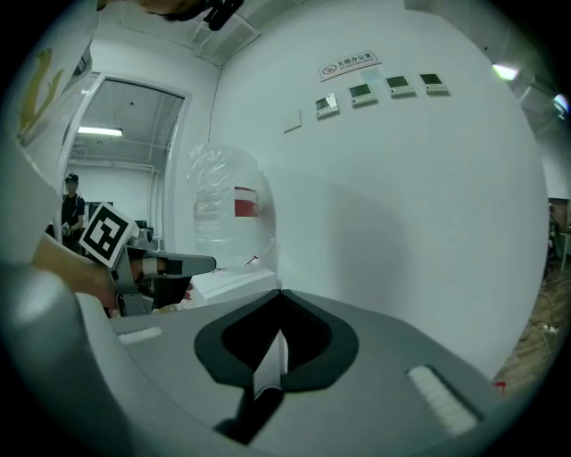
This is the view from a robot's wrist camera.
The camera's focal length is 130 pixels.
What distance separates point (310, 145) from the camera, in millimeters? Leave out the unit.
443

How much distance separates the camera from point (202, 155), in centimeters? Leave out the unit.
39.4

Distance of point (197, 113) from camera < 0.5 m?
No

